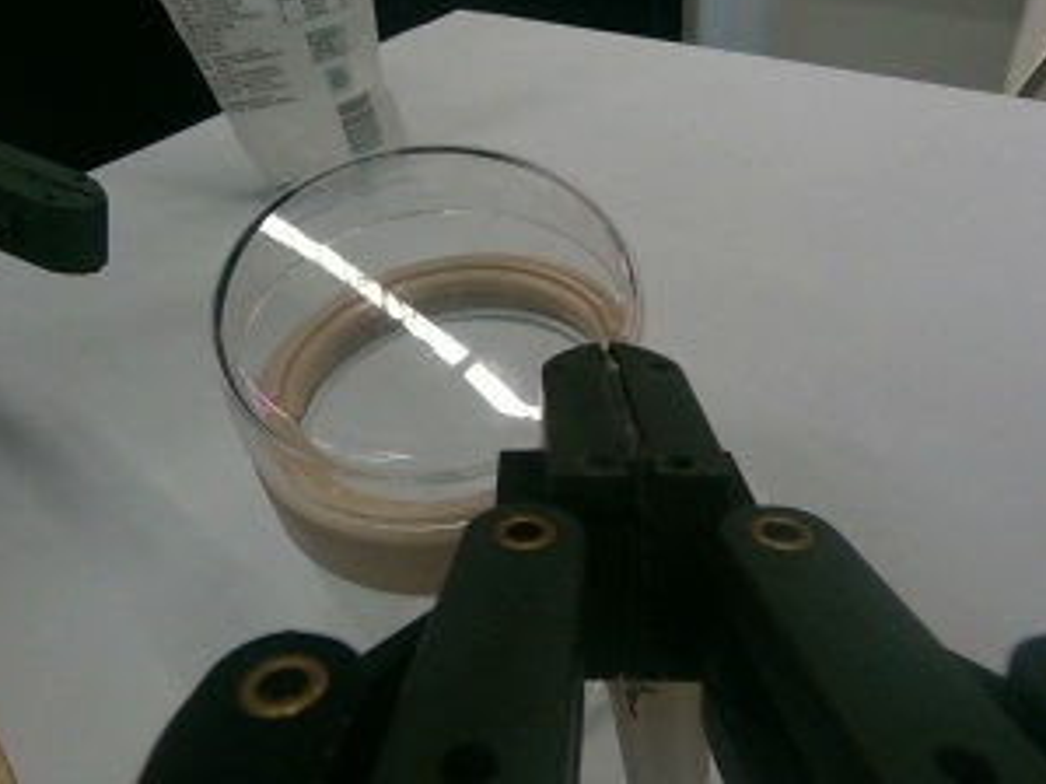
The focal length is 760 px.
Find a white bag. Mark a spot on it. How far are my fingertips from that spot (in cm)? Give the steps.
Where the fingertips would meet: at (601, 407), depth ≈ 11.2 cm
White bag: at (267, 5), depth ≈ 36.0 cm
Ahead = object depth - fingertip depth = 36.0 - 11.2 = 24.8 cm
Right of the fingertips ≈ -13.9 cm
Down from the fingertips ≈ -17.7 cm
Total distance = √(ahead² + right² + down²) = √(24.8² + (-13.9)² + (-17.7)²) = 33.5 cm
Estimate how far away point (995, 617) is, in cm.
19.5
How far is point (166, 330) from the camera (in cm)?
34.1
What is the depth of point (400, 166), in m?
0.169
